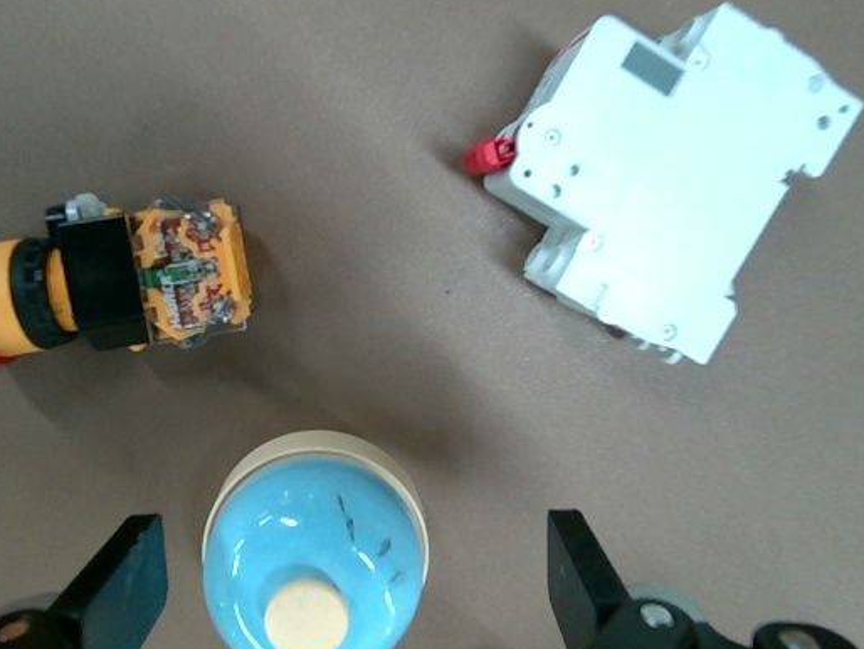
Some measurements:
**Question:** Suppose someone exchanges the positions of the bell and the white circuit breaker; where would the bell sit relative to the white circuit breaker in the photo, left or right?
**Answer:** right

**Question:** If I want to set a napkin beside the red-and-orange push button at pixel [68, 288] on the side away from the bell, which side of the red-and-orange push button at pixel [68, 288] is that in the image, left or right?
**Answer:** left

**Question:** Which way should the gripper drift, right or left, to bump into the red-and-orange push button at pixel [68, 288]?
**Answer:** left

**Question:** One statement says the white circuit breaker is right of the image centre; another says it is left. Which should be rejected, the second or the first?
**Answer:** the second

